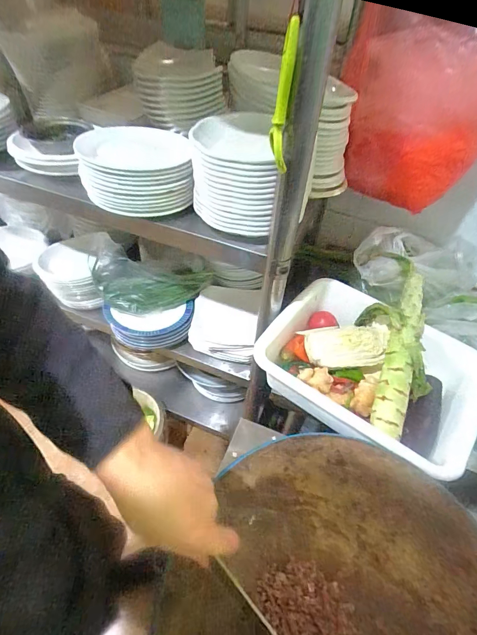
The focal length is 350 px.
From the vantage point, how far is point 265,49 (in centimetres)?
62.6

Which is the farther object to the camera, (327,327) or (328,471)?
(327,327)

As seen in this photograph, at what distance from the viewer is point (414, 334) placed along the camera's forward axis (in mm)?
653

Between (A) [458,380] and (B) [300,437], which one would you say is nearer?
(B) [300,437]

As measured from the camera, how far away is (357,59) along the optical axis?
1.950 feet

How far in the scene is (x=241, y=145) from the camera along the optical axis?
652 mm

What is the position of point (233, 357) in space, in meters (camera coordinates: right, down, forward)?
(-0.012, 0.109, 0.928)

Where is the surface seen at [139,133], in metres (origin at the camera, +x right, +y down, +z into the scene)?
(-0.197, -0.367, 0.687)

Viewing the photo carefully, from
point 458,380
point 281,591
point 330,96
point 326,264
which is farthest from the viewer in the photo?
point 326,264

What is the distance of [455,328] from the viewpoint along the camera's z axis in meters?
0.726

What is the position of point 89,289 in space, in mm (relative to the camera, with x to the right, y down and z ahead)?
(-406, -76, 938)

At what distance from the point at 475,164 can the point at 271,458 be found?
30.04 inches

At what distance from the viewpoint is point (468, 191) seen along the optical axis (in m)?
0.810

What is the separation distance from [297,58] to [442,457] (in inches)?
24.40

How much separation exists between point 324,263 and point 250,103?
46.2 centimetres

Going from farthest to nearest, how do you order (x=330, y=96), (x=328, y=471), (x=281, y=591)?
1. (x=330, y=96)
2. (x=328, y=471)
3. (x=281, y=591)

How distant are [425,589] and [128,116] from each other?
0.966 meters

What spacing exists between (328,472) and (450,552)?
164 mm

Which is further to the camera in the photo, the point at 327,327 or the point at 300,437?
the point at 327,327

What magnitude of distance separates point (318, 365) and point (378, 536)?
0.969 feet

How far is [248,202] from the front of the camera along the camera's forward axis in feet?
1.950

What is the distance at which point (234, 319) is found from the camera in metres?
1.053

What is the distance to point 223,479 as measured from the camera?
0.465 meters
